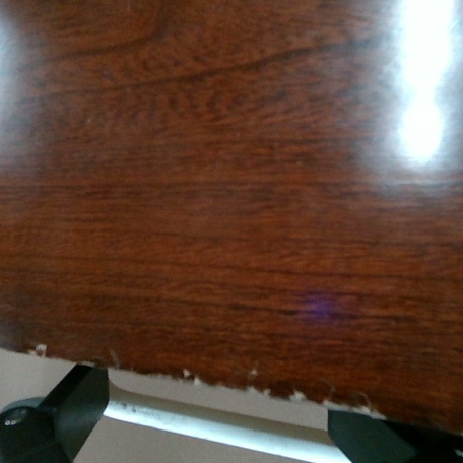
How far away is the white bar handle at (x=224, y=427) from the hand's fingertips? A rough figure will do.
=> 2 centimeters in a straight line.
